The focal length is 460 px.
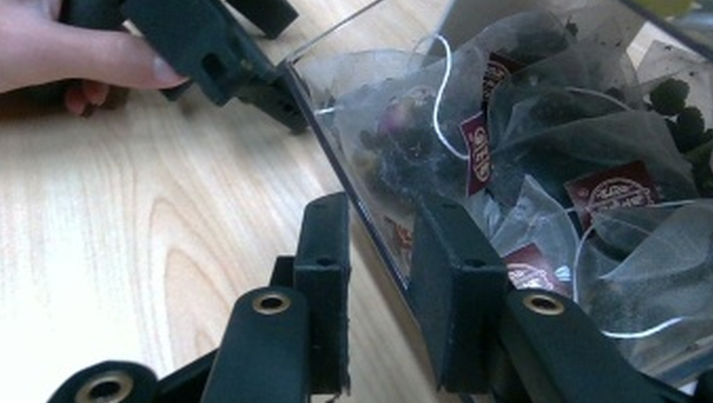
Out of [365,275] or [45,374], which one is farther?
[365,275]

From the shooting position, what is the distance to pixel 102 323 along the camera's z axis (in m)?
0.164

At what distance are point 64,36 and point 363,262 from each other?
0.500ft

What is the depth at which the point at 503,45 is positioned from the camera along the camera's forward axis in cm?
16.0

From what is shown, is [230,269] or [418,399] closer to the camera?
[418,399]

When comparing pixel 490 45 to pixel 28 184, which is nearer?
pixel 490 45

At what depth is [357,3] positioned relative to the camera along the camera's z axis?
33.9 centimetres

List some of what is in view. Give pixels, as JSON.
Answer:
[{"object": "clear box", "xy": [566, 171]}]

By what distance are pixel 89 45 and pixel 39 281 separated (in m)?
0.096

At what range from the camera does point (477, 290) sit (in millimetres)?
77

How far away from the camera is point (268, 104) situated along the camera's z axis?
207 millimetres

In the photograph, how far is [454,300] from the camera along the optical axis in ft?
0.256

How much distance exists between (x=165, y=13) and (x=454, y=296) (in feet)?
0.514

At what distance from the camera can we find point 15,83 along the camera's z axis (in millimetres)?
179

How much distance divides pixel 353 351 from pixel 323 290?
105 millimetres

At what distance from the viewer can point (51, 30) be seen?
0.582 feet

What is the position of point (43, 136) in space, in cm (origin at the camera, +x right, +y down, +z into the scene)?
(-15.2, -3.2, 21.5)

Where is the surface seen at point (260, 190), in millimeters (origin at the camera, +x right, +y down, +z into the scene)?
(-45, -5, 215)
